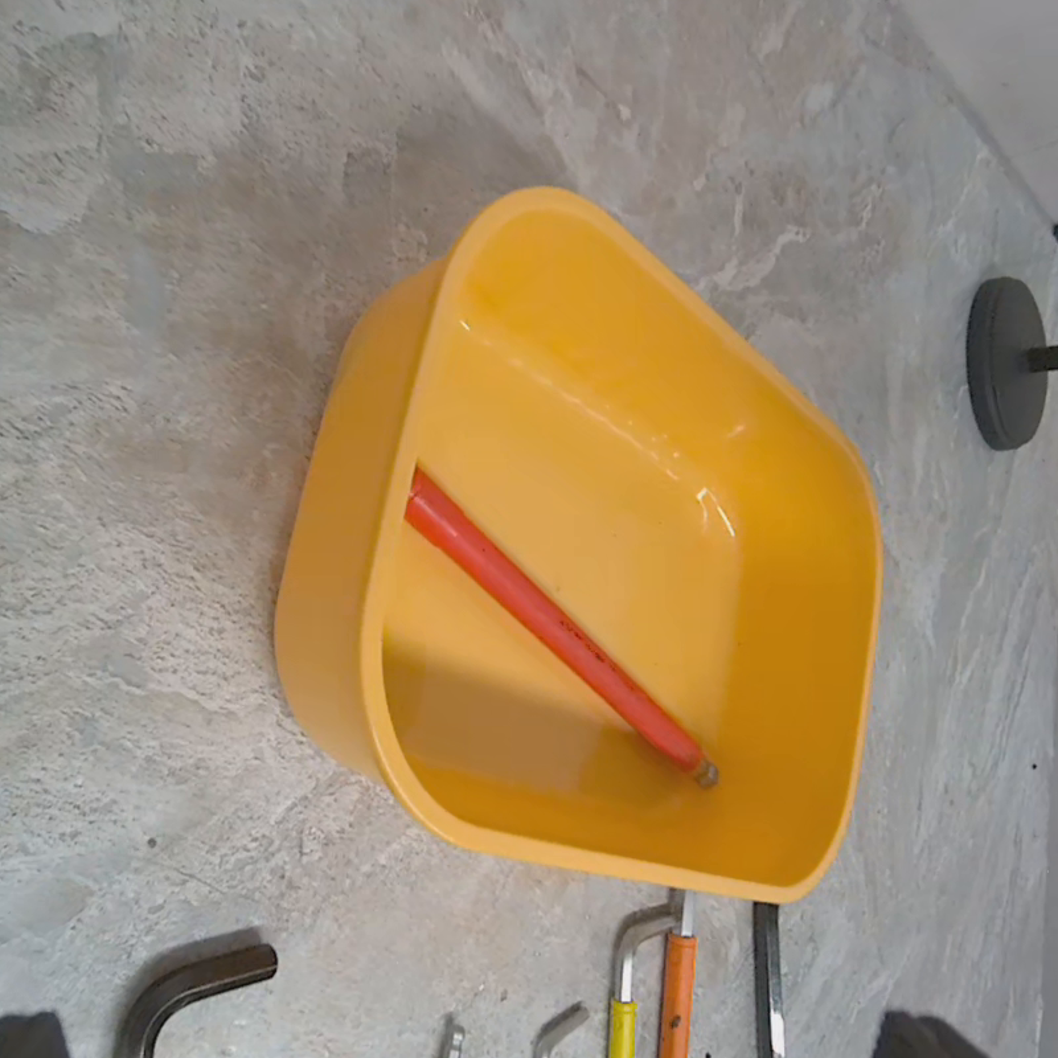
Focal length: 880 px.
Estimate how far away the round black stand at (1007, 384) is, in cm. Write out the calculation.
True span ≈ 11.0 cm
Endpoints: (1007, 278), (1007, 448)
Span in pixels = 448 - 278 = 170 px
Depth = focal length · true span / span in pixels = 880 · 11.0 / 170 = 56.9 cm
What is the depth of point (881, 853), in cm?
50.3
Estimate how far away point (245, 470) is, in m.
0.241
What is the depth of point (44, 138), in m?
0.207
